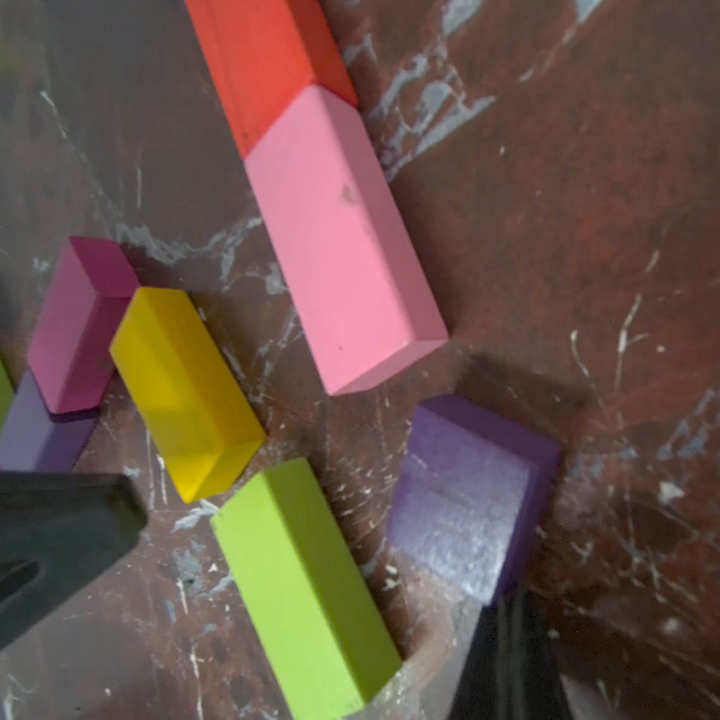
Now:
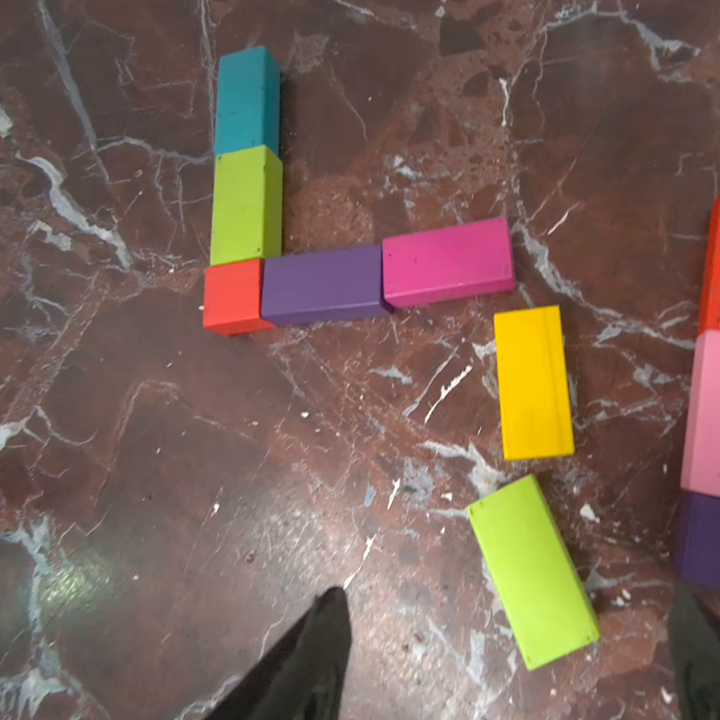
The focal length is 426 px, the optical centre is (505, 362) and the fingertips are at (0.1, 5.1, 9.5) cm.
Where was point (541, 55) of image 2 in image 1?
[47, 25]
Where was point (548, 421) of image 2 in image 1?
[188, 428]
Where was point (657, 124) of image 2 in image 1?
out of view
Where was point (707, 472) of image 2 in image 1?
[330, 355]
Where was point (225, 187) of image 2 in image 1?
out of view
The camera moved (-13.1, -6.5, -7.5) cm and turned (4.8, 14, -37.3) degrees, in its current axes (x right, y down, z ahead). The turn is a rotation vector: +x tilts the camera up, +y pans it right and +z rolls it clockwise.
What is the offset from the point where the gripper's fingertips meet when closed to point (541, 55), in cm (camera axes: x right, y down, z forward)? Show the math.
In image 1: (47, 25)
Lens distortion: small
Corrected for the turn = (47, 25) rotated by (-4.8, -14, 37.3) degrees = (208, -261)
Shift in x = 208 - 541 = -333 px
Pixels from centre = 208 - 505 = -297 px
Depth = (focal length × move right - pixels from centre × move ahead) / shift = (426 × (-13.1) - (-297) × (-7.5)) / (-333) = (-5580.6 - 2227.5) / (-333) = -7808.1 / (-333) = 23.4 cm
Right of the camera ≈ 2.0 cm
Down from the camera ≈ -15.7 cm
Offset = (right, down, depth) - fingertips = (2.0, -15.7, 23.4) - (0.1, 5.1, 9.5) = (1.9, -20.8, 13.9) cm
If I closed now, would that point be between the fingertips? no
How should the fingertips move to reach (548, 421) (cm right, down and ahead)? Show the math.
In image 1: (188, 428)
Lens distortion: small
Corrected for the turn = (188, 428) rotated by (-4.8, -14, 37.3) degrees = (16, 186)
Shift in x = 16 - 548 = -532 px
Pixels from centre = 16 - 505 = -489 px
Depth = (focal length × move right - pixels from centre × move ahead) / shift = (426 × (-13.1) - (-489) × (-7.5)) / (-532) = (-5580.6 - 3667.5) / (-532) = -9248.1 / (-532) = 17.4 cm
Right of the camera = (x - centre x) × depth / focal length = (548 - 505) × 17.4 / 426 = 1.8 cm
Down from the camera = (y - centre y) × depth / focal length = (421 - 362) × 17.4 / 426 = 2.4 cm
Offset = (right, down, depth) - fingertips = (1.8, 2.4, 17.4) - (0.1, 5.1, 9.5) = (1.7, -2.7, 7.9) cm
If I closed now, would that point be between the fingertips? no
